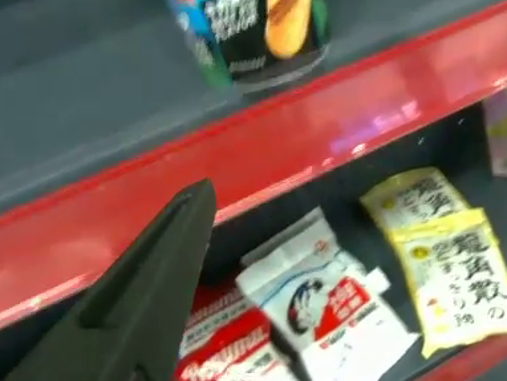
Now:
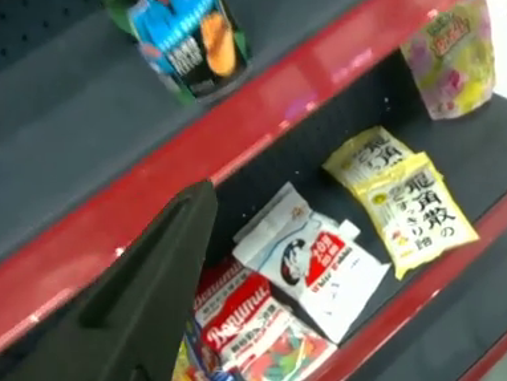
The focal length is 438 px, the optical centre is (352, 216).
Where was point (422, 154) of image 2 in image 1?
[479, 211]
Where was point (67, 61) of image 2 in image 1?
[87, 8]
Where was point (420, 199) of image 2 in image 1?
[468, 264]
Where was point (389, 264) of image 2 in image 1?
[417, 336]
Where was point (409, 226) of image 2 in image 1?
[450, 294]
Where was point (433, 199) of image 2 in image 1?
[484, 268]
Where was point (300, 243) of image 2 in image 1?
[317, 285]
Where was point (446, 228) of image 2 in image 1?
[495, 308]
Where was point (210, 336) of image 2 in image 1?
[186, 373]
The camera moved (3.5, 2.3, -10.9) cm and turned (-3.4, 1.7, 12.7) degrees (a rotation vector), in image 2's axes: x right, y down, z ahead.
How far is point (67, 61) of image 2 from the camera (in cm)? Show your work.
In image 1: (87, 8)
Lens distortion: small
Corrected for the turn = (87, 8) rotated by (3.4, -1.7, -12.7) degrees = (17, 40)
Disparity in x = 17 − 67 = -50 px
Pixels from centre = 17 − 352 = -335 px
Depth = (focal length × move right − pixels from centre × move ahead) / disparity = (438 × 3.5 − (-335) × (-10.9)) / (-50) = (1533 − 3651.5) / (-50) = -2118.5 / (-50) = 42.4 cm
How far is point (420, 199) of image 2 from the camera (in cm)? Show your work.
In image 1: (468, 264)
Lens distortion: small
Corrected for the turn = (468, 264) rotated by (3.4, -1.7, -12.7) degrees = (459, 213)
Disparity in x = 459 − 420 = 39 px
Pixels from centre = 459 − 352 = 107 px
Depth = (focal length × move right − pixels from centre × move ahead) / disparity = (438 × 3.5 − 107 × (-10.9)) / 39 = (1533 − (-1166.3)) / 39 = 2699.3 / 39 = 69.2 cm
